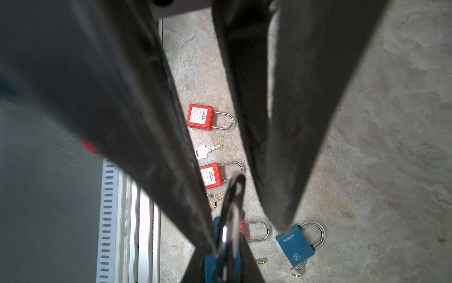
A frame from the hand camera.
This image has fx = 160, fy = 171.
Turning the photo upside down by spinning it 180 degrees, on which side would the blue padlock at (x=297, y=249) appear, left or right?
Answer:
left
Which image direction, left or right, takes a centred tool toward the blue padlock?
Answer:
right
Moving your eyes downward from the top of the picture, which do you hit first: the key at (x=203, y=150) or the blue padlock?
Answer:
the key
